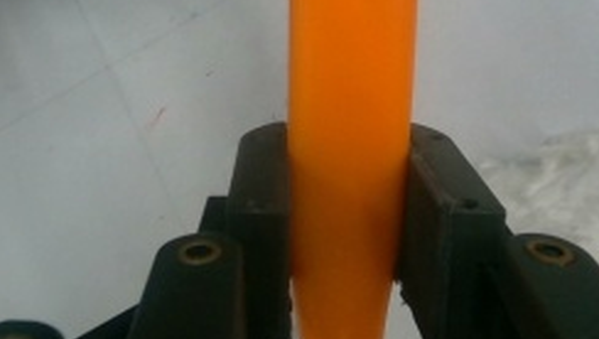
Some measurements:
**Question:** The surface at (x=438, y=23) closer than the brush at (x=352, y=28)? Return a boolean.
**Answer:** False

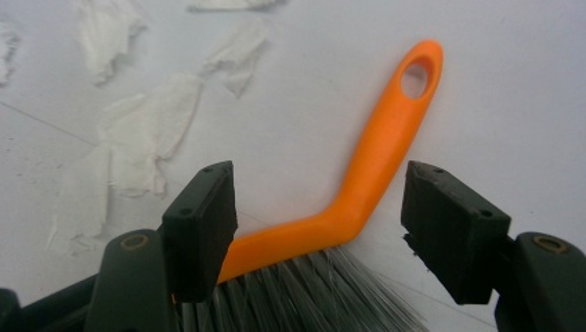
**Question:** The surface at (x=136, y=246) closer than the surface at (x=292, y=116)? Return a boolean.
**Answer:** True

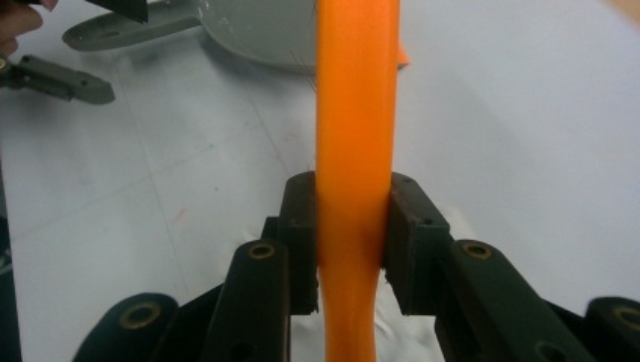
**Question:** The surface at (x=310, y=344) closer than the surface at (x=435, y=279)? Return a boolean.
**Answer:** False

